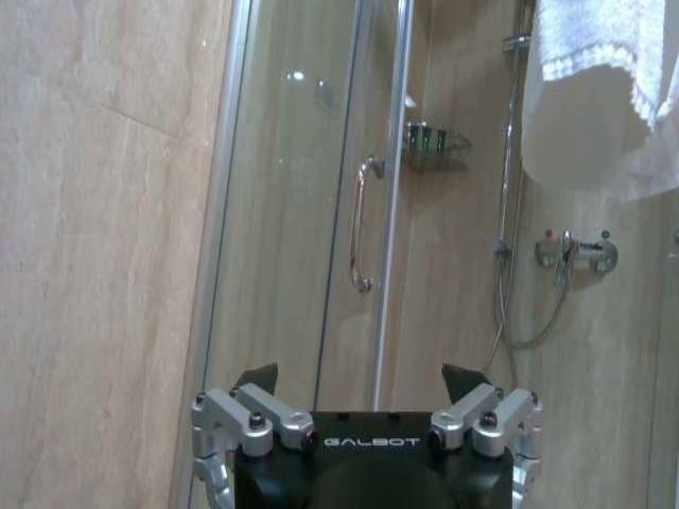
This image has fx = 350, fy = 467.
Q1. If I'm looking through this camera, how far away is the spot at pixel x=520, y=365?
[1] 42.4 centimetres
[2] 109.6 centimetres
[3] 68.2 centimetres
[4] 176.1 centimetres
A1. [2]

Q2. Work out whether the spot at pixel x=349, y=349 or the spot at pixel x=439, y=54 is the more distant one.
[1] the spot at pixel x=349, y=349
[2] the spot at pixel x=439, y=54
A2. [2]

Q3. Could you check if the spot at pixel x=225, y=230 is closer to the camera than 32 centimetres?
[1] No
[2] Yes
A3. [1]

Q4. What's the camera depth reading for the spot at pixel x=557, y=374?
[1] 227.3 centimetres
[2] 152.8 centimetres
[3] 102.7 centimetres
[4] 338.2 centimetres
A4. [3]

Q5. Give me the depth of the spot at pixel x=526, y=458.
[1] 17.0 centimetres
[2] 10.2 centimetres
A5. [1]

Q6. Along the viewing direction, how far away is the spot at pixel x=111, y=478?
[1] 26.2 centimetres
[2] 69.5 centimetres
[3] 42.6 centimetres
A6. [2]

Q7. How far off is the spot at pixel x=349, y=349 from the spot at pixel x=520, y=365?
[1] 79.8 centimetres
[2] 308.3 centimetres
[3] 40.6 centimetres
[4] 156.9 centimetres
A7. [1]

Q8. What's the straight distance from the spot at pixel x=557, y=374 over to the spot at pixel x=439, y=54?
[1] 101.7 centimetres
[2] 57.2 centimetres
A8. [1]

